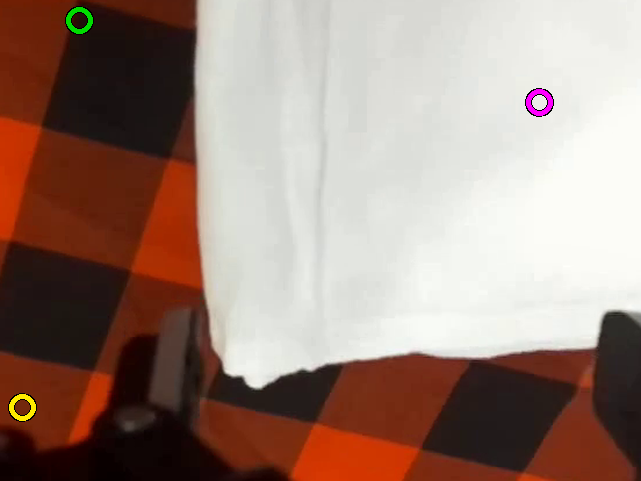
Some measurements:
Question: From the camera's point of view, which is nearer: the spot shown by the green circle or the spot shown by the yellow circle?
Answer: spot shown by the green circle

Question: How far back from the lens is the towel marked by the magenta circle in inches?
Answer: 10.5

